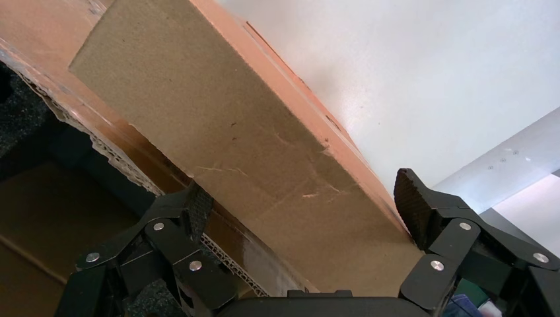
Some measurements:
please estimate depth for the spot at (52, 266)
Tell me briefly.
Maybe 13.9 inches.
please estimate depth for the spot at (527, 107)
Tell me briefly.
Maybe 14.1 inches.
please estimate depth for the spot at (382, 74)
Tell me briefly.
Maybe 13.2 inches.
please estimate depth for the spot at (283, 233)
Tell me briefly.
Maybe 5.1 inches.
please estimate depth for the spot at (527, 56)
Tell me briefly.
Maybe 12.9 inches.
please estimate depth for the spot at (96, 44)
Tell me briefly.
Maybe 3.8 inches.
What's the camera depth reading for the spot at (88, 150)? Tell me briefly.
It's about 15.0 inches away.
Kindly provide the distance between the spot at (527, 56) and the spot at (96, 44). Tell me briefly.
About 16.7 inches.
